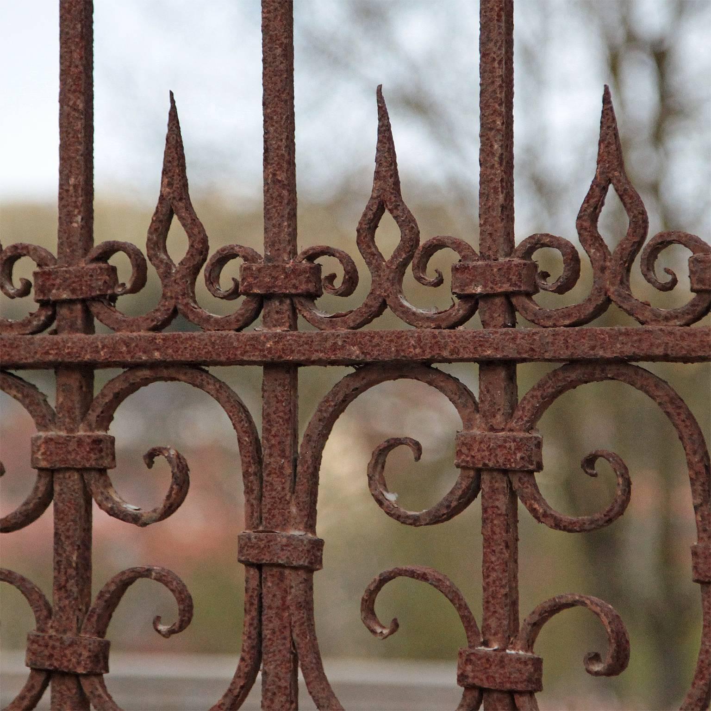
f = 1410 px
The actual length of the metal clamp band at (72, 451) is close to 0.05 meters.
